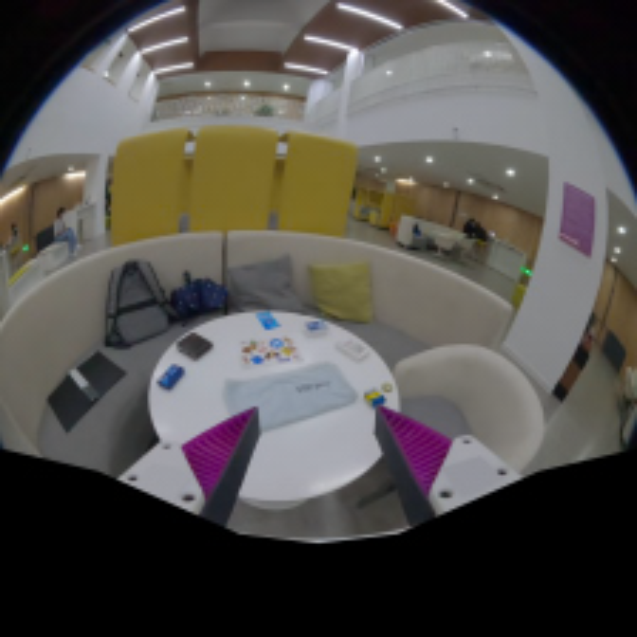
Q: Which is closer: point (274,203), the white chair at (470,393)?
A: the white chair at (470,393)
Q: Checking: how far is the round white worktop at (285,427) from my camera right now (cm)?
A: 61.2cm
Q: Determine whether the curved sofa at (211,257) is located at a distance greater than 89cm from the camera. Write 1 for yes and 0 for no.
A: 1
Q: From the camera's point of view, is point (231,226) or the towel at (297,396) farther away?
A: point (231,226)
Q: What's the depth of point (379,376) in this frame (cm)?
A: 83.4cm
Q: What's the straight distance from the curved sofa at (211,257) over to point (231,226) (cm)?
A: 25.8cm
